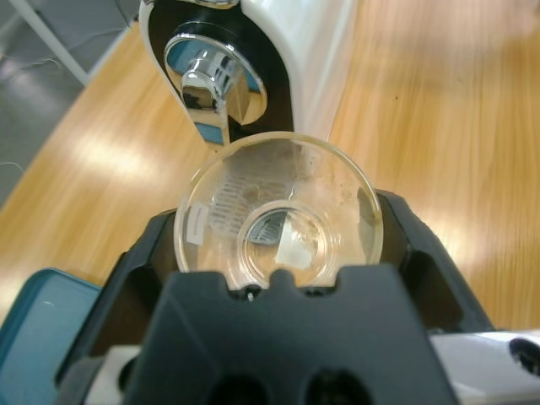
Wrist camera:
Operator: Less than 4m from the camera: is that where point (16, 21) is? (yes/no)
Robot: yes
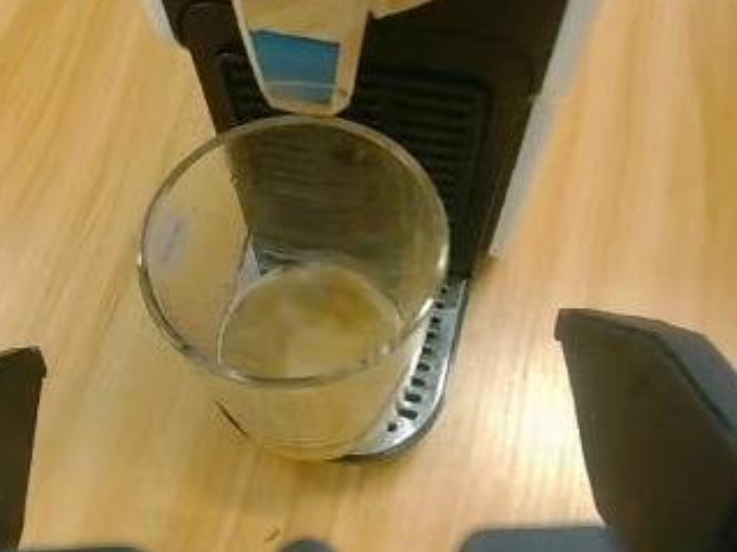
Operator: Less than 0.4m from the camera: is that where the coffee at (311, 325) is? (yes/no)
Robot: yes
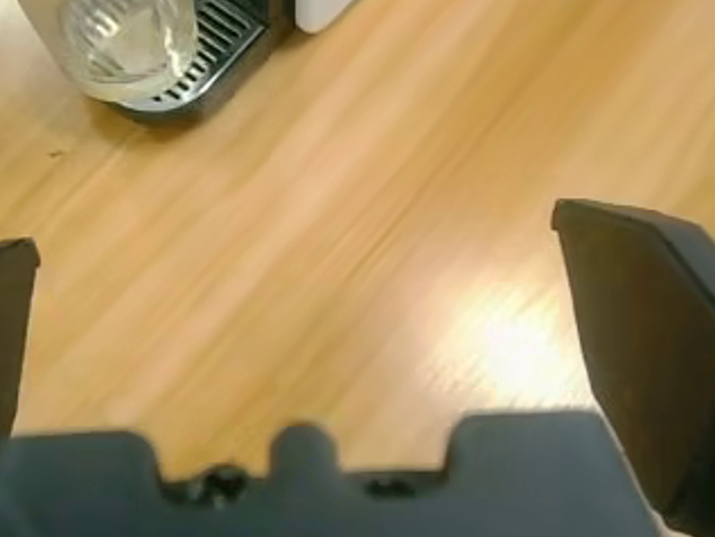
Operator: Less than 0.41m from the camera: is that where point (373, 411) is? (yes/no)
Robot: yes
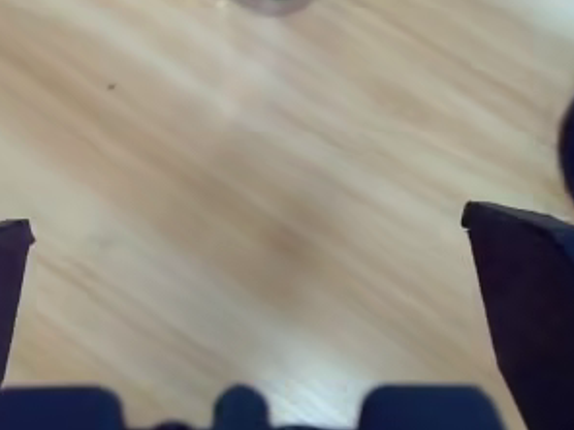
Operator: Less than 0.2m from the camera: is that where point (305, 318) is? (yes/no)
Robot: no
